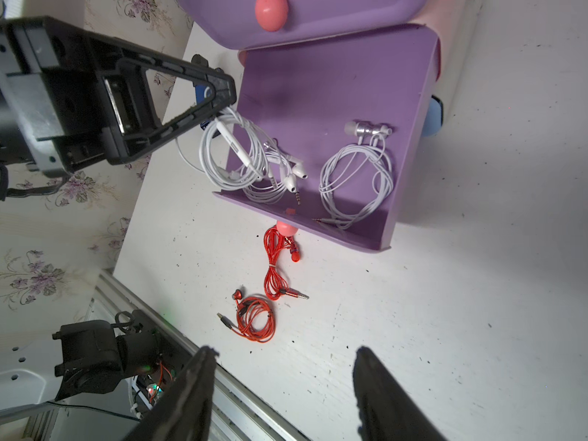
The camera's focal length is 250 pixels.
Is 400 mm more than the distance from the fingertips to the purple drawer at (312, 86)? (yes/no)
yes
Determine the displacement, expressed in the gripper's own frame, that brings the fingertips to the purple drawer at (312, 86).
35 mm to the right / 88 mm up / 242 mm forward
